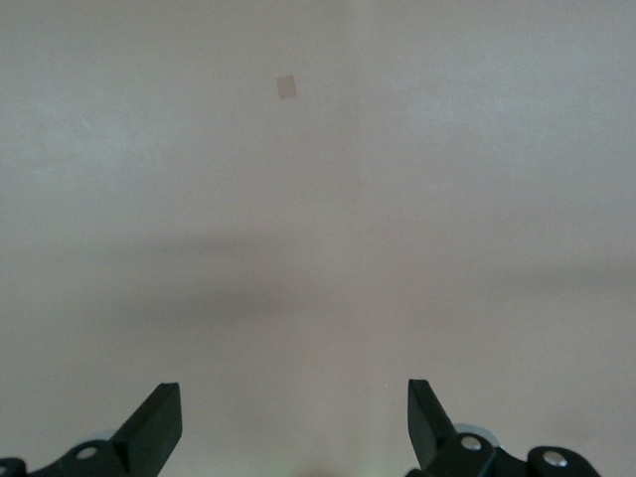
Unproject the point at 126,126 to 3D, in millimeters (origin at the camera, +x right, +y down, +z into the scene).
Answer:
(-277, -166, 545)

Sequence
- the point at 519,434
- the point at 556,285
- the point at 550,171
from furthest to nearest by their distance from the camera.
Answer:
the point at 519,434 → the point at 556,285 → the point at 550,171

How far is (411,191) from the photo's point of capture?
54.5 cm

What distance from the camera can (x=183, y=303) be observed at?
0.60 m

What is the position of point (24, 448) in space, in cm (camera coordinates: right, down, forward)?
(-52.3, 36.3, 67.6)

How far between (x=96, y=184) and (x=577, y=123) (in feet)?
2.24

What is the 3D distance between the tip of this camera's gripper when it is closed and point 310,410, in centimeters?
51.5

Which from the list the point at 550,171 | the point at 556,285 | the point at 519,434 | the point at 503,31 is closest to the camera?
the point at 503,31

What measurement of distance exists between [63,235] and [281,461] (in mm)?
513

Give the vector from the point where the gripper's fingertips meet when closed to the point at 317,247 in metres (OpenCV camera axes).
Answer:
(0.005, -0.055, 0.406)

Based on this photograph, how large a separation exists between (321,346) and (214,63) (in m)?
0.44

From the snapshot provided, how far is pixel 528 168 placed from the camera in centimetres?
53.0

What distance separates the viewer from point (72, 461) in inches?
3.98

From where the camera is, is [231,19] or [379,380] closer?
[231,19]

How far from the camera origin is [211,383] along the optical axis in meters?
0.63

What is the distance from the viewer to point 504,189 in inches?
21.19

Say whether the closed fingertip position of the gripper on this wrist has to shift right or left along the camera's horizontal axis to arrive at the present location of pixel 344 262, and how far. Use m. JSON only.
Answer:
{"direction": "right", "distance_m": 0.045}

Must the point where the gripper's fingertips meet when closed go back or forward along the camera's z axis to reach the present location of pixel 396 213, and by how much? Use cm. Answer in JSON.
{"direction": "forward", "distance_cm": 38.9}

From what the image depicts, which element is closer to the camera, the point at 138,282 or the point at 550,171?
the point at 550,171

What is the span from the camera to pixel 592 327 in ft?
1.89

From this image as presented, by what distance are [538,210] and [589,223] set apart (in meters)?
0.08

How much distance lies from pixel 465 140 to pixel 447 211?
9.9cm

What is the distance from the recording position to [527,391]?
60.4cm

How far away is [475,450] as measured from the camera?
101 mm

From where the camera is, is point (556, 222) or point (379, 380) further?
point (379, 380)

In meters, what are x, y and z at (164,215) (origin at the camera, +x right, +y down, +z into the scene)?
(-0.233, -0.041, 0.571)

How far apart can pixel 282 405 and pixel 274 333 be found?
0.13 m
